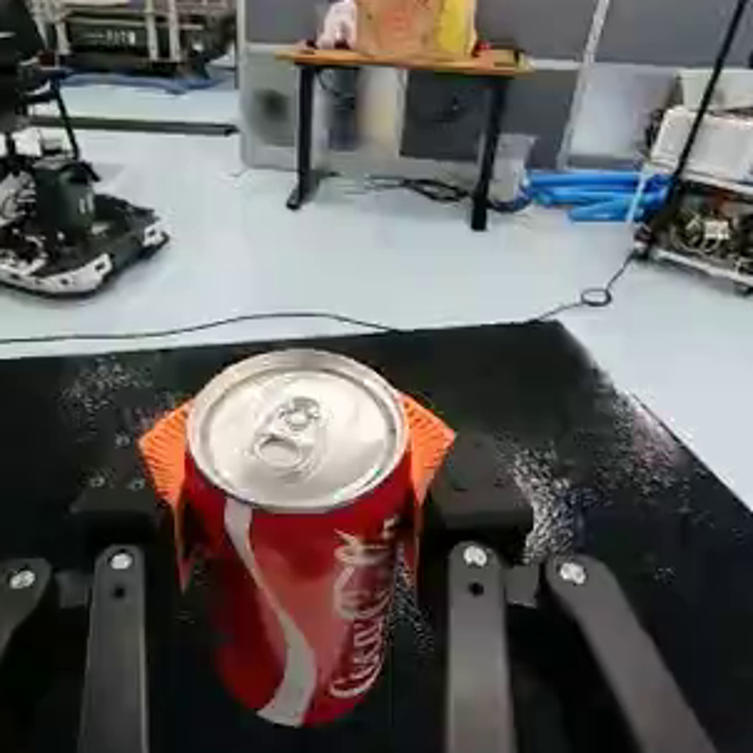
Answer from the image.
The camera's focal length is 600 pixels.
**The can at 300,474 or the box at 415,16, which is larger in reality?**
The box

**depth check: moving the can at 300,474 to the box at 415,16, does it go closer to the camera or farther from it?**
Farther

**The box at 415,16: which way does the can at 300,474 have to move to get there, right or left?**
Right

**Down or up in the picture: which way must the can at 300,474 go to end up at the box at 415,16?**
Up

